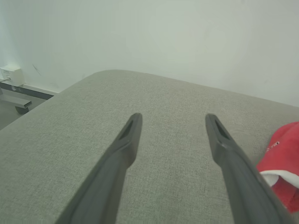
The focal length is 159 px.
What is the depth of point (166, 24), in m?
0.574
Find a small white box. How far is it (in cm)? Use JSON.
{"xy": [11, 75], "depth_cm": 79.7}
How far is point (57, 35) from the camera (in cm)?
67.7
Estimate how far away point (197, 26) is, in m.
0.558
